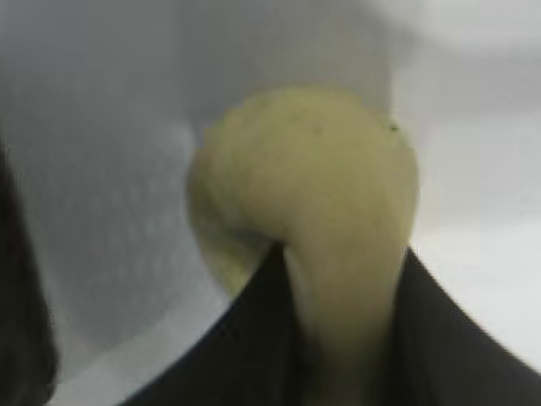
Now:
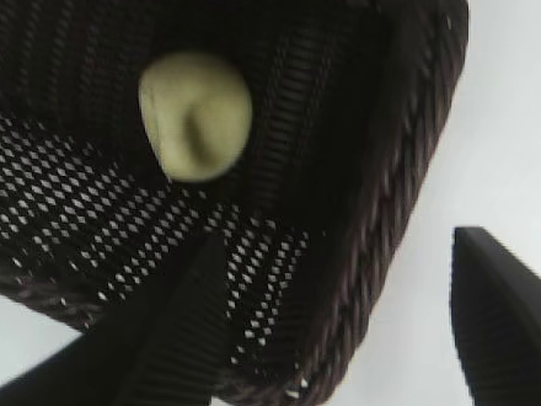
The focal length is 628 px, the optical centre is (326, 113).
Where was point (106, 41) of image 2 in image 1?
out of view
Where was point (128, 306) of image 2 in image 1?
on the gripper
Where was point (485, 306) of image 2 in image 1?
on the gripper
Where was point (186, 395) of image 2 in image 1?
on the gripper
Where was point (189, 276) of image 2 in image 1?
on the gripper
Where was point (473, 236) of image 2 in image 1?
on the gripper
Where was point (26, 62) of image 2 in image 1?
out of view
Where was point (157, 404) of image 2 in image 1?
on the gripper
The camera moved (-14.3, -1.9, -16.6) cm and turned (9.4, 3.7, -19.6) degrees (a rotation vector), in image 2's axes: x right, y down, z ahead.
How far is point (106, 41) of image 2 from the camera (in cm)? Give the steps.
Match in image 1: out of view, so can't triangulate
Estimated depth: about 36.3 cm
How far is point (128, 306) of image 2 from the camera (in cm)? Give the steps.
Match in image 1: it moves with the camera, so can't triangulate
Estimated depth: about 8.9 cm
